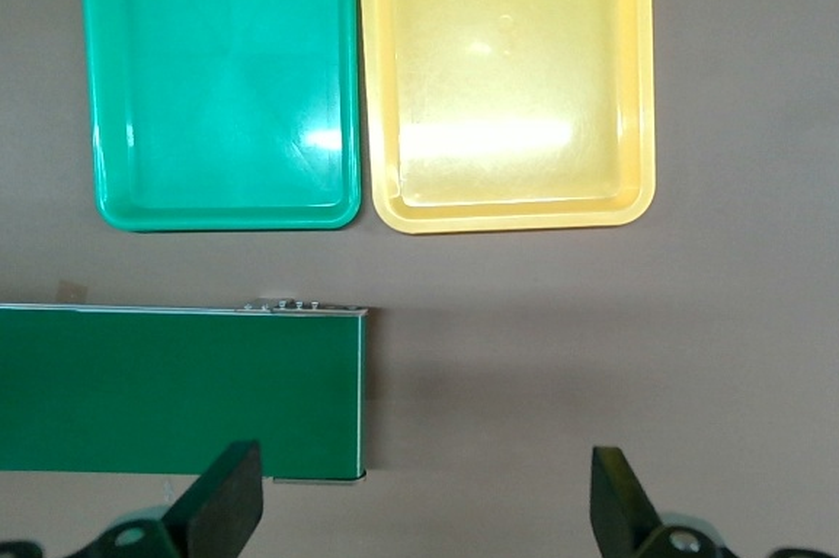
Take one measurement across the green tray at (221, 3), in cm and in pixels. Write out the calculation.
Physical size ≈ 25.0 cm
Edge pixels: (89, 68), (356, 62)
Apparent size = sqrt((356 - 89)^2 + (68 - 62)^2) = 267 px
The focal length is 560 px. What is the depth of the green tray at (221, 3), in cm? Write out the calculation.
Depth = focal length * physical size / apparent size = 560 * 25.0 / 267 = 52.4 cm
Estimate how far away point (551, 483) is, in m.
0.574
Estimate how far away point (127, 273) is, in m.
0.560
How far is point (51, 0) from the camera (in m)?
0.538
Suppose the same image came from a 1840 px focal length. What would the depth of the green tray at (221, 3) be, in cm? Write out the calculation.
Depth = focal length * physical size / apparent size = 1840 * 25.0 / 267 = 172.3 cm
